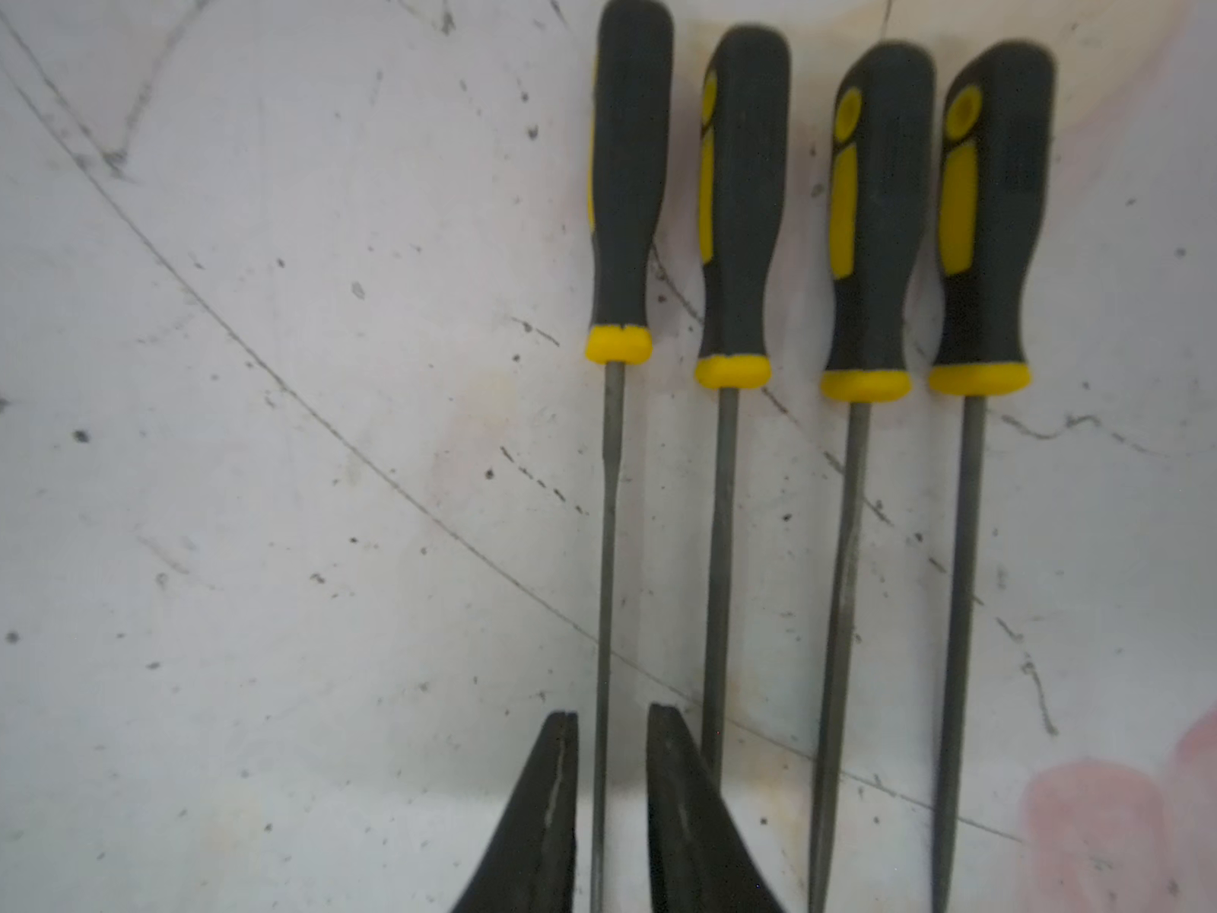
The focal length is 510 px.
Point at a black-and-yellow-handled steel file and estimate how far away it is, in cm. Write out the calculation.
Location: (1002, 97)
Edges: (932, 860), (1004, 43)
Apparent size = √((1004 − 932)² + (860 − 43)²) = 820 px
Physical size ≈ 16.0 cm
Distance from the camera = focal length × physical size / apparent size = 510 × 16.0 / 820 = 10.0 cm
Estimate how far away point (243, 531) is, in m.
0.107
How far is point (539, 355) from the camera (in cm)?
10.9
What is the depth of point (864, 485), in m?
0.107
